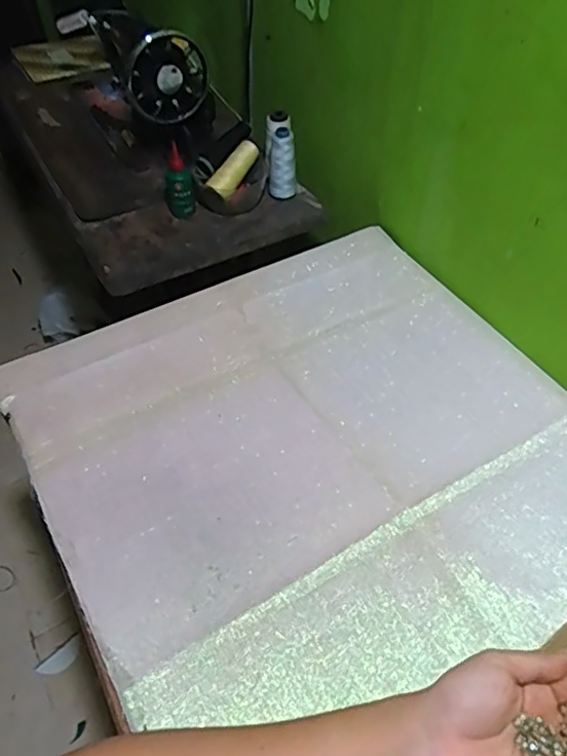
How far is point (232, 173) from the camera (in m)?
0.944
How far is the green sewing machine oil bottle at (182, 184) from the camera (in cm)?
94.1
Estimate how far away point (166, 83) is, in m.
0.929
